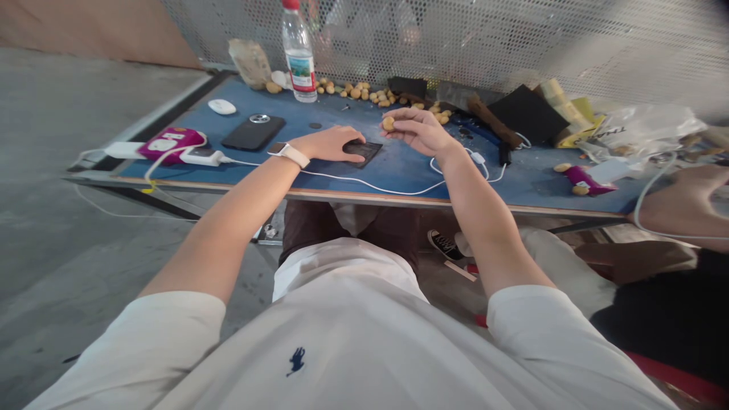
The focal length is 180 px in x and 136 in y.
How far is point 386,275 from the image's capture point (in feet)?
1.346

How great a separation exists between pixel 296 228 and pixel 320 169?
28.4 centimetres

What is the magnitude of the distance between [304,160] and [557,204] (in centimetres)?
56.3

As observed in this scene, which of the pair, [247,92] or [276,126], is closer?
[276,126]

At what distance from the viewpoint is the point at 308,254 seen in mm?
470

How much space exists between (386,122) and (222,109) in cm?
40.0

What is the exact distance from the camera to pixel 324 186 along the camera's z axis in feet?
1.155

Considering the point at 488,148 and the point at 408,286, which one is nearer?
the point at 408,286

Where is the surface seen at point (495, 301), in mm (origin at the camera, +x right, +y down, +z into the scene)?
(185, 172, 245)

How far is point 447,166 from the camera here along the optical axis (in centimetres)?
34.3

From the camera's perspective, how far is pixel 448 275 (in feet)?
3.434

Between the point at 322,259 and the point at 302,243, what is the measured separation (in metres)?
0.105

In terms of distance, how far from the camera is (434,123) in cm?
31.8

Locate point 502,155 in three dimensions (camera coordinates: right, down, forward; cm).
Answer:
(36.8, -18.0, 46.1)

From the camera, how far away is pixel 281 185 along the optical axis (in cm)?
30.6

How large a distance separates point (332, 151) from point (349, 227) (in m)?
0.883

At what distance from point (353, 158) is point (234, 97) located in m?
0.440

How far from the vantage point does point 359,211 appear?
1.209m

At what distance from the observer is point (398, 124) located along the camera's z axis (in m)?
0.312

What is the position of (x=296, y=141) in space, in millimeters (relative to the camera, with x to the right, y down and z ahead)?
(-123, -164, 335)
